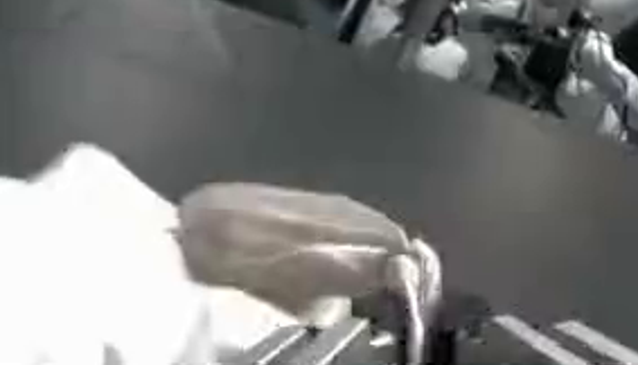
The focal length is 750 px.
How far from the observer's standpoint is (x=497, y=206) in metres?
0.494

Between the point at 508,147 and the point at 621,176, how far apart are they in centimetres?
14.3

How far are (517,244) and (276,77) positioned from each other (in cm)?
19.6

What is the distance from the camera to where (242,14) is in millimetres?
584

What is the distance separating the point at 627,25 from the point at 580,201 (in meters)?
1.690

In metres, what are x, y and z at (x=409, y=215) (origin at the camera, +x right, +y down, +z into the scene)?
(0.053, 0.018, 0.430)

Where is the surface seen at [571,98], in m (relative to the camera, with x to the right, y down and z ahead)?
(0.737, -0.245, 2.096)

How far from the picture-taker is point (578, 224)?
0.531m

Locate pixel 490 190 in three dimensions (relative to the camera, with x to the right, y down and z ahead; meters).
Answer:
(0.120, 0.005, 0.511)

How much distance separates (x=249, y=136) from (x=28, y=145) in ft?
0.417

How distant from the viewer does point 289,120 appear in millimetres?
467

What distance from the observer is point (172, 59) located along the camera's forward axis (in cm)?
46.6

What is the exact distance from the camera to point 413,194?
453mm

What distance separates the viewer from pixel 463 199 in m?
0.481

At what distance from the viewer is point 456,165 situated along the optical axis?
52.3cm

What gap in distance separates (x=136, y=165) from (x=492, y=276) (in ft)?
0.660

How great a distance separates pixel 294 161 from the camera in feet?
1.394
